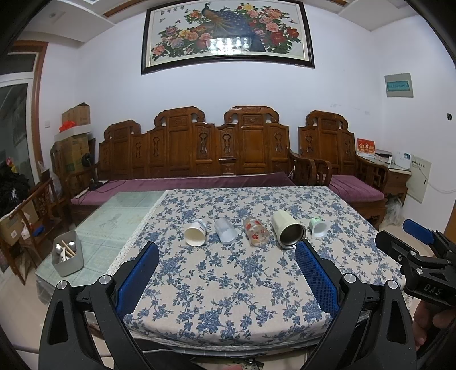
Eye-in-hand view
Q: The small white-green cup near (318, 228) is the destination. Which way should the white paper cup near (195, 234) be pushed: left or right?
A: right
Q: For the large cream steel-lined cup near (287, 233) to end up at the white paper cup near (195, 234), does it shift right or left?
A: left
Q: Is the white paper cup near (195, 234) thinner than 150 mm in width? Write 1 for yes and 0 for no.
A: 1
